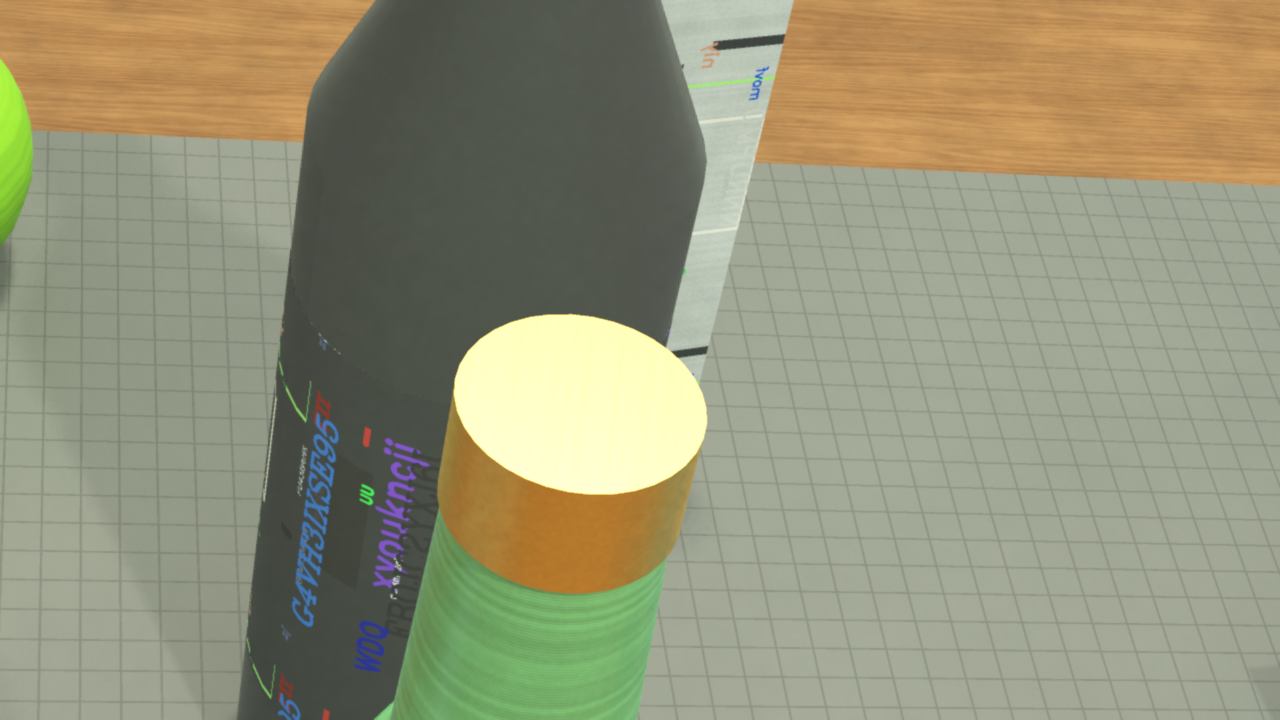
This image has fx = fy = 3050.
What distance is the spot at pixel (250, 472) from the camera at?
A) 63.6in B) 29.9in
B

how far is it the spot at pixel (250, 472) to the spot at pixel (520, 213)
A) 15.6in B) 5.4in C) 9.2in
C

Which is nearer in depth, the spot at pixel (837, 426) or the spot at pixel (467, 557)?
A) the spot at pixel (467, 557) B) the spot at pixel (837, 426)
A

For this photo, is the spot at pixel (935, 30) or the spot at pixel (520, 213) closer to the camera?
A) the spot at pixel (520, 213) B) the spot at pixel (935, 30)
A

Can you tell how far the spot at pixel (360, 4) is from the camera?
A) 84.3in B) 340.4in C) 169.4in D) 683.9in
A

